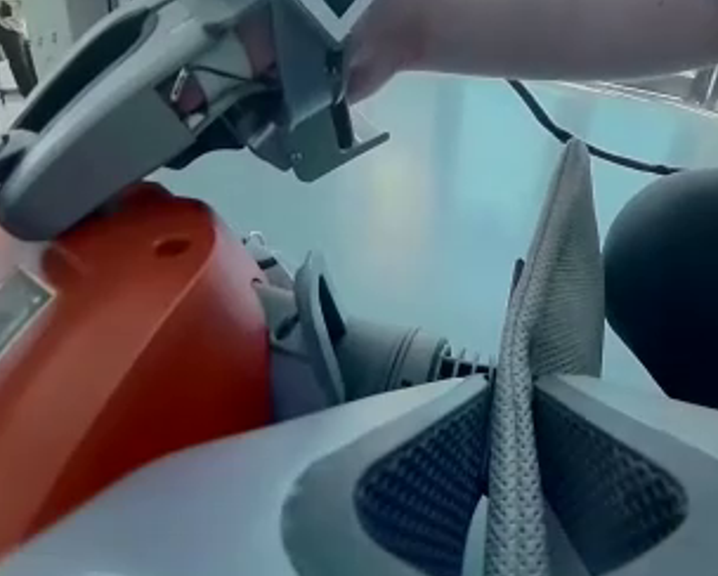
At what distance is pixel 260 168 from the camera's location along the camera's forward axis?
3.727 ft

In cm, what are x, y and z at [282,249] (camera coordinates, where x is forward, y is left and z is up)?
(89.1, 18.2, 8.8)

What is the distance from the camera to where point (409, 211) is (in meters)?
0.92

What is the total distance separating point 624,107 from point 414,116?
42.12 inches

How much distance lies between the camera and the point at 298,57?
0.428ft

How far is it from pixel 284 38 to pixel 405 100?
1446 mm

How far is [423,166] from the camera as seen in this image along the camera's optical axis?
3.422ft

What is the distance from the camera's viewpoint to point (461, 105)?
1311mm

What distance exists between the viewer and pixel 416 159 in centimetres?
107.4

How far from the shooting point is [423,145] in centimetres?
112.0

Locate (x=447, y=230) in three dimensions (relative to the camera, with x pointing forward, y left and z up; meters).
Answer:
(0.857, -0.211, 0.140)

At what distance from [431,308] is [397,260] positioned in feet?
0.50

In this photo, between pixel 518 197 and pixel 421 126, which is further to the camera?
pixel 421 126

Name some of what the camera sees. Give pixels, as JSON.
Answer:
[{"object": "mesh fabric", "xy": [516, 494]}]

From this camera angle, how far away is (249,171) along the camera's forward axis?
113.5 centimetres

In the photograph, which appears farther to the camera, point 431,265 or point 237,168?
point 237,168

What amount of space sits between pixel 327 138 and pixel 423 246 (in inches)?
26.11
